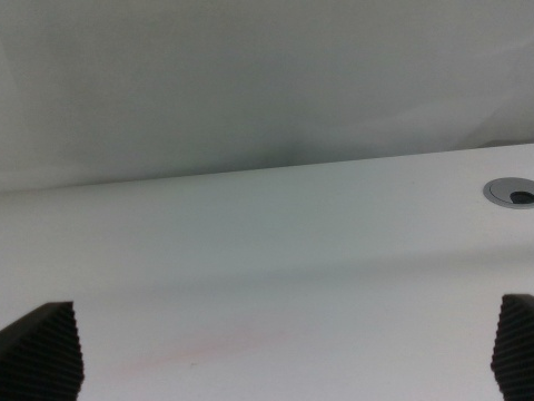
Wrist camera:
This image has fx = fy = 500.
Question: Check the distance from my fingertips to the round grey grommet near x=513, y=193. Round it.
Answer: Estimated at 42 centimeters.

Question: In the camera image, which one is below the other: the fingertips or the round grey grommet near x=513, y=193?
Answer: The fingertips appear below the round grey grommet near x=513, y=193 in the camera image.

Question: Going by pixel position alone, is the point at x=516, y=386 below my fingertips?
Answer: Yes.

